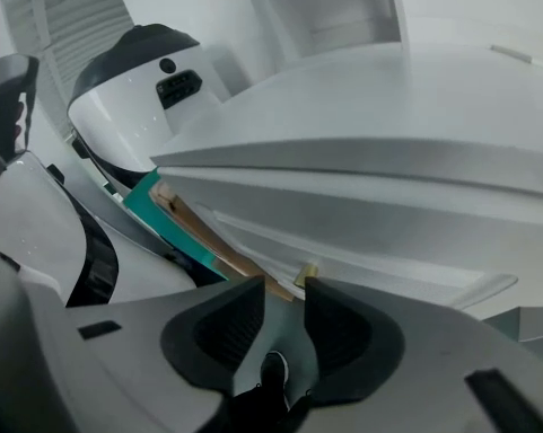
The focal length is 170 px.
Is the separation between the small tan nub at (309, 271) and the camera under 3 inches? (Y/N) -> N.
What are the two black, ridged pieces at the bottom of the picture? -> They appear to be the fingers of the gripper that the camera is mounted on.
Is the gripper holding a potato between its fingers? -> No, there is no potato between the gripper's fingers.
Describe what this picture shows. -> A tilted close-up view shows a gripper with two black fingers near white furniture with a small tan nub on it, with white and black robotic equipment and a teal and a brown flat piece to the left.
